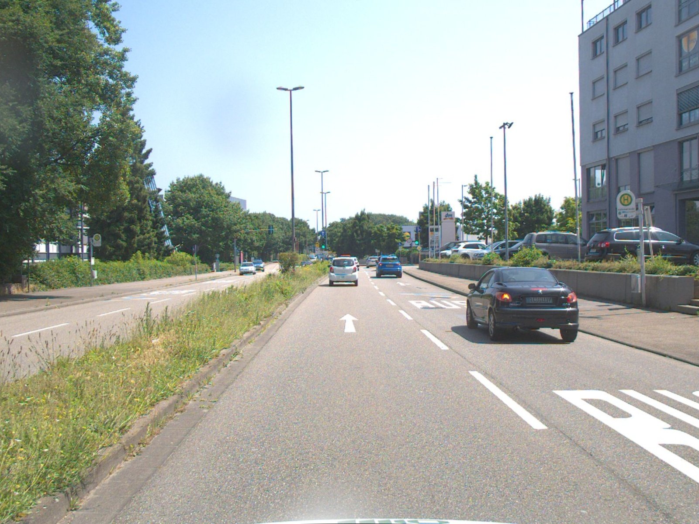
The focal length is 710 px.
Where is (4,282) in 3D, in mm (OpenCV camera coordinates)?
(-16846, 971, 34604)

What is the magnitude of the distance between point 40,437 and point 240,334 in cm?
791

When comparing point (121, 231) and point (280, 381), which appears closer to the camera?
point (280, 381)

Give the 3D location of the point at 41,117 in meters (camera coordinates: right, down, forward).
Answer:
(-12.03, -5.37, 27.64)

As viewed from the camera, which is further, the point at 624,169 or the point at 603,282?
the point at 624,169

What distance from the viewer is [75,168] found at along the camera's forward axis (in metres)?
32.3

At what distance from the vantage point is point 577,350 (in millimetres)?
11937

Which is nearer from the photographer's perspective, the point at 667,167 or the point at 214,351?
the point at 214,351

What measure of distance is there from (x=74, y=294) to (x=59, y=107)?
10039mm

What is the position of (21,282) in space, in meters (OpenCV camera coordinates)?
(-16.46, 0.98, 35.53)

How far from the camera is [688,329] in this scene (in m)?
14.3

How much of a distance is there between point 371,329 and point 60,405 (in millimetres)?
9955

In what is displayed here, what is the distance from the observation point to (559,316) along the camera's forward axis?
1260cm

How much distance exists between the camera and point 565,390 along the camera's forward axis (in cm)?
827

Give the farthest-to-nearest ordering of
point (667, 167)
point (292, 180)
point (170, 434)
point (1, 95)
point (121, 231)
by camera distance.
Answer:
point (121, 231)
point (667, 167)
point (292, 180)
point (1, 95)
point (170, 434)

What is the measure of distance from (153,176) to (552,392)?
243 ft

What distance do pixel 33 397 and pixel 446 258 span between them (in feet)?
170

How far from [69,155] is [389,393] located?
29.1 m

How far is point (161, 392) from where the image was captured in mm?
7112

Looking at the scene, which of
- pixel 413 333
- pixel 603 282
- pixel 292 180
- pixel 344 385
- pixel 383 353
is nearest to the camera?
pixel 344 385

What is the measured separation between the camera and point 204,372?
28.7ft

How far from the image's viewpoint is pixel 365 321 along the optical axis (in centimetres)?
1757

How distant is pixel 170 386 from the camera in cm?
735
